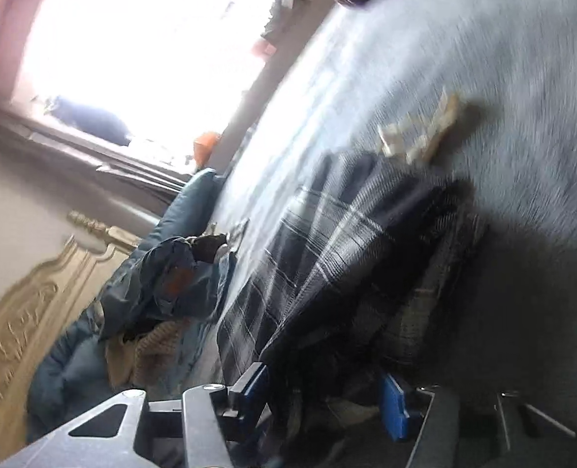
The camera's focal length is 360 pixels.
In terms of distance from the camera, does the spot at [214, 155] exceed the spot at [476, 304]? (Y/N)
Answer:
Y
Which would the camera see as farther away: the spot at [325, 142] or the spot at [223, 93]?
Answer:
spot at [223, 93]
Which one is less deep in the scene, the spot at [357, 114] or the spot at [61, 240]?
Answer:
spot at [357, 114]
In this photo, does the spot at [79, 63] lie less than 1.7 metres from the point the shot was taken from? (Y/N)
Answer:
N
